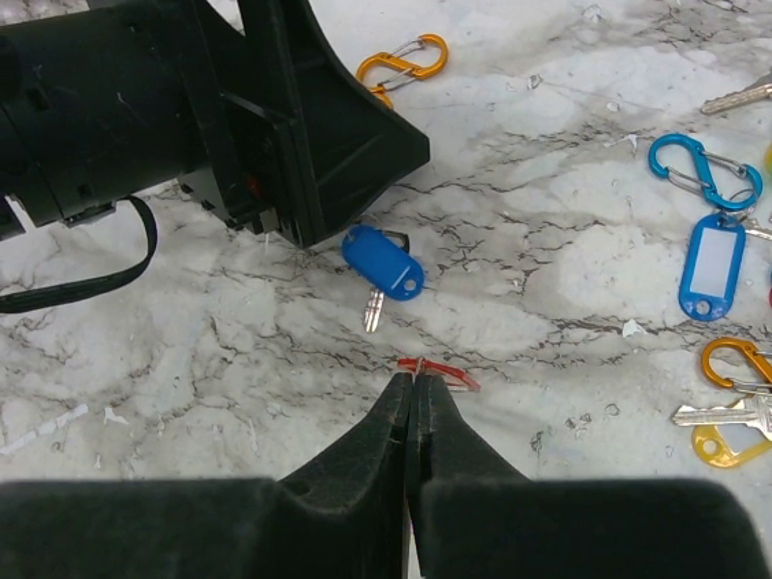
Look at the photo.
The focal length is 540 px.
If the arm on the image's left takes whichever of the two is further left, which does it take, the blue clip at (x=704, y=184) or the orange clip at (x=390, y=60)?
1) the blue clip
2) the orange clip
Answer: 2)
If you nudge a selection box from the orange clip at (x=390, y=60) to the blue tag at (x=713, y=260) on this image using arrow keys, do you press left or right?
1) left
2) right
Answer: 2)
If you push the blue clip at (x=704, y=184) toward the centre of the photo, on which side of it are you, left or right?
1) left
2) right
Answer: 2)
If this photo were printed mirror-reversed across a two-page spread, which page would the blue tag at (x=713, y=260) be on, right or left?
1) left
2) right
Answer: 1)
